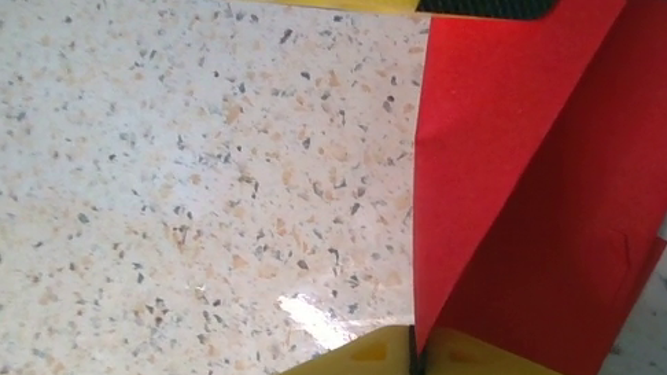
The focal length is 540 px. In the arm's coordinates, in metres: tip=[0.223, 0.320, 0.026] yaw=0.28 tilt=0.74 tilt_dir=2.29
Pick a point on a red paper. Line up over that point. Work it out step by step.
Red paper: at (563, 122)
Where the gripper would land: (451, 341)
Error right in the picture: about 0.025 m
Error up in the picture: about 0.043 m
Picture right, in the arm's axes = (cos(yaw), sin(yaw)) = (cos(0.28), sin(0.28)) = (0.961, 0.276)
Picture up, in the arm's axes = (-sin(yaw), cos(yaw)) = (-0.276, 0.961)
Move = error right * picture right + error up * picture up = 0.025 * (0.961, 0.276) + 0.043 * (-0.276, 0.961) = (0.012, 0.048) m
Goal = tip + move = (0.223, 0.320) + (0.012, 0.048) = (0.235, 0.368) m
Length of the move = sqrt(0.012^2 + 0.048^2) = 0.049 m
Lined up to begin with (within 0.02 m)? 0.049 >= 0.02, so no
